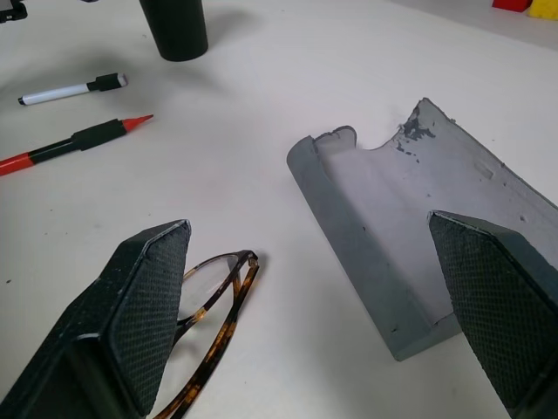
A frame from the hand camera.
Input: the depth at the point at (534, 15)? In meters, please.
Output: It's roughly 0.436m from the lens.
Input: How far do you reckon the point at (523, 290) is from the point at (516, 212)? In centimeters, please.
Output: Straight line: 17.1cm.
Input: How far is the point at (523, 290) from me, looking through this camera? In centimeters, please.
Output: Depth: 6.3cm.
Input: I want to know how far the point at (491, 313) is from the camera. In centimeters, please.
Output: Estimated at 7.3cm.
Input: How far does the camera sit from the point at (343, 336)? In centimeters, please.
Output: Roughly 18.2cm from the viewpoint.
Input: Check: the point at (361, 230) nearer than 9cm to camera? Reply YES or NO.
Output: NO
